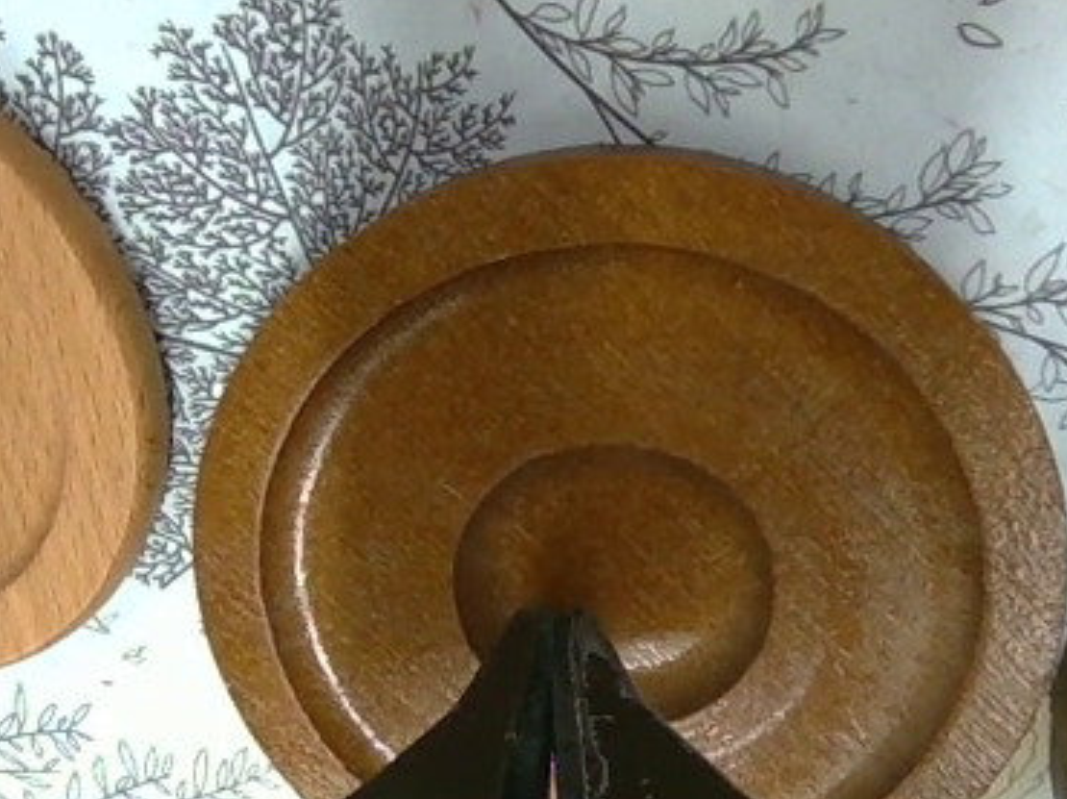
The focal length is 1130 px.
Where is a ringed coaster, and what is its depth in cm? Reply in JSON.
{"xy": [644, 390], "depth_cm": 13.6}
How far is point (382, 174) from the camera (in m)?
0.14
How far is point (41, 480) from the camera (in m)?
0.15
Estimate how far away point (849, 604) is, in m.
0.14
